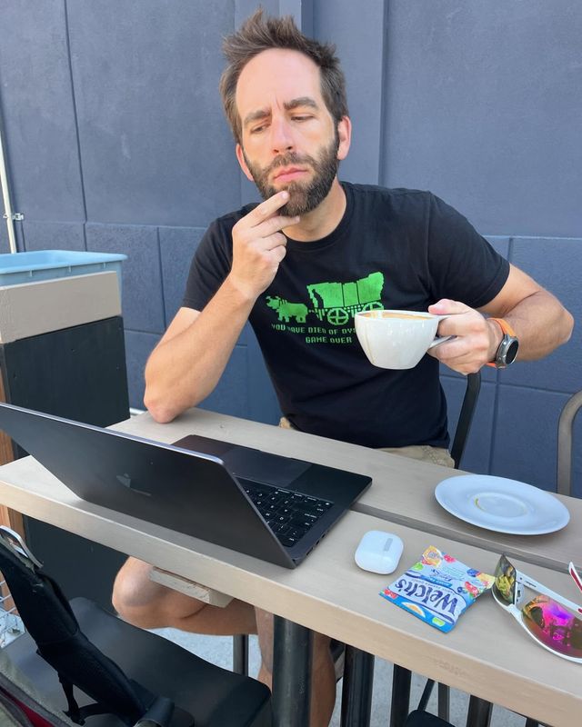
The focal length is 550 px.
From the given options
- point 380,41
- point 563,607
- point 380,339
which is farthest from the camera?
point 380,41

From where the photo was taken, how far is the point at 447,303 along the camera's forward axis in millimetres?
875

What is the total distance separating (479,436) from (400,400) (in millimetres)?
1085

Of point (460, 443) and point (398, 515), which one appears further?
point (460, 443)

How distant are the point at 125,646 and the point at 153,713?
292mm

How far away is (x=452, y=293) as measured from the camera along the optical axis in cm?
141

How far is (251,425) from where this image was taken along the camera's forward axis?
3.69 feet

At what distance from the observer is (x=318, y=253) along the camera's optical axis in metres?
1.34

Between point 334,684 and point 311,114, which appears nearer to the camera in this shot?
point 334,684

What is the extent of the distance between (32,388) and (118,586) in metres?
0.67

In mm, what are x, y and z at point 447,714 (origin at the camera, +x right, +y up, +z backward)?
(369, -826, -1299)

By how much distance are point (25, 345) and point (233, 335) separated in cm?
69

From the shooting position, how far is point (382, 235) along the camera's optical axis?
4.47 feet

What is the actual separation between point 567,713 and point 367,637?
0.62 feet

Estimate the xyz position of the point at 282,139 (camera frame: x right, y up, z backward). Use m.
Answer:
(-0.02, 0.50, -1.23)

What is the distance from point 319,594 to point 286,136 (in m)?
0.99

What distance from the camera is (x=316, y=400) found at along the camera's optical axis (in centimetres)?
138

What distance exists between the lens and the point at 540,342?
1.22 m

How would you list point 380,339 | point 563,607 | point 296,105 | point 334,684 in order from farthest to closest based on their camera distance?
point 296,105, point 334,684, point 380,339, point 563,607

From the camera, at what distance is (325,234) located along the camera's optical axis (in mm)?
1362

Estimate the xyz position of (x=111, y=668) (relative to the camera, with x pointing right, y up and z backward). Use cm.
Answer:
(-19, -32, -59)

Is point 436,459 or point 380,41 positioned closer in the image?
point 436,459

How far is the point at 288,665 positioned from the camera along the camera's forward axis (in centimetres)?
75
